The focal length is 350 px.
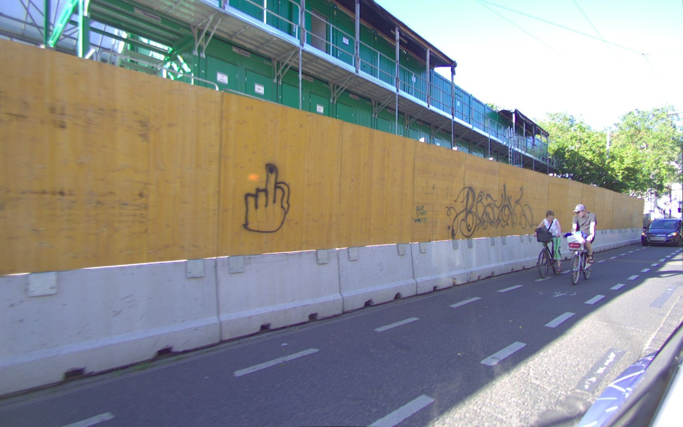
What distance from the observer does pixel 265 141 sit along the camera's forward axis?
482 centimetres

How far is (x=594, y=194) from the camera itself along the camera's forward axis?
15935mm

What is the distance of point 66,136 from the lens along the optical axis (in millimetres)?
3431

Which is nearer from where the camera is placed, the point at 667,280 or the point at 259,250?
the point at 259,250

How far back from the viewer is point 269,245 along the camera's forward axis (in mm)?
4949

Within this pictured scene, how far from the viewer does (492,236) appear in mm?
9474

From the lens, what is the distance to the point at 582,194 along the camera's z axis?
14874 millimetres

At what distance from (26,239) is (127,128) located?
136 cm

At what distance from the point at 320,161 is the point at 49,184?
10.7 feet

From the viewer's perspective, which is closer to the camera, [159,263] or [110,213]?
[110,213]

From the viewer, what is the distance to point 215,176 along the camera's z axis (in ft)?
14.6

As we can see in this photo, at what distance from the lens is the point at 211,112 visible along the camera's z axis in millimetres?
4325

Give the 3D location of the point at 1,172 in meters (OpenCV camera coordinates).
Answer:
(-2.97, -0.32, 3.13)

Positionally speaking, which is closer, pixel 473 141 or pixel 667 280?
pixel 667 280

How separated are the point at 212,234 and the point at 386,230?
3.29 metres

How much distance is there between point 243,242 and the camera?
4695 millimetres

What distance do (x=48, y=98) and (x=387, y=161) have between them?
4869 millimetres

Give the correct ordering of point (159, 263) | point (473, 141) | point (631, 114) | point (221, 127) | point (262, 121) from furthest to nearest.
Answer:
point (631, 114), point (473, 141), point (262, 121), point (221, 127), point (159, 263)

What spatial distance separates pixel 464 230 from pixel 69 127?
25.1 ft

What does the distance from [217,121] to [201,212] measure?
3.64ft

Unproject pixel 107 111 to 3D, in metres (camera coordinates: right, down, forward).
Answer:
(-2.36, -0.97, 3.63)

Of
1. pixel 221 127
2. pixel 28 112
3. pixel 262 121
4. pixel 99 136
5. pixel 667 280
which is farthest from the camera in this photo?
pixel 667 280

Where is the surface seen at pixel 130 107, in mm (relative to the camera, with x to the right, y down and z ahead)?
(-2208, -1044, 3777)
